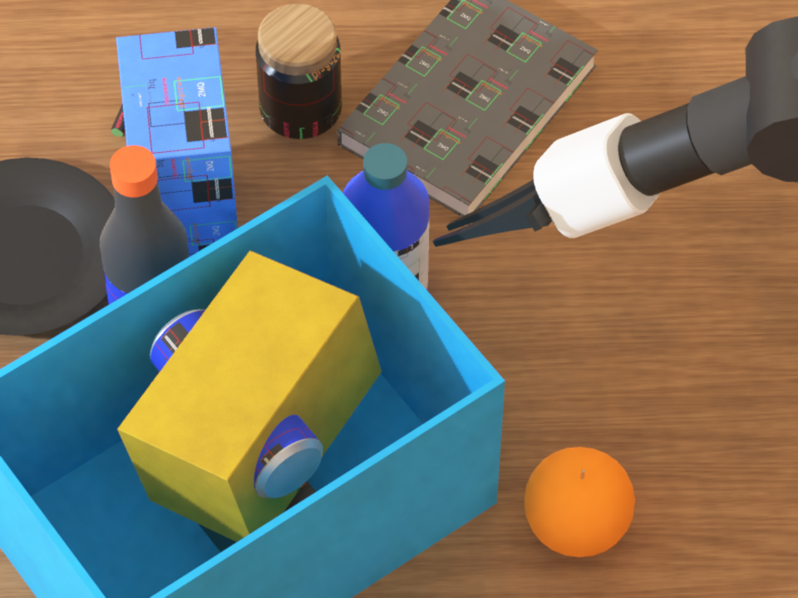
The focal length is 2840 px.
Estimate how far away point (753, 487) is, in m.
1.994
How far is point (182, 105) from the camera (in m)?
1.951
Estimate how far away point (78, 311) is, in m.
2.050
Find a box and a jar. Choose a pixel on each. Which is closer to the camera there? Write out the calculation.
Box: pixel (246, 389), depth ≈ 183.7 cm
Jar: pixel (298, 71), depth ≈ 207.7 cm
Compare the depths: 183.7 < 207.7
Closer to the camera: box
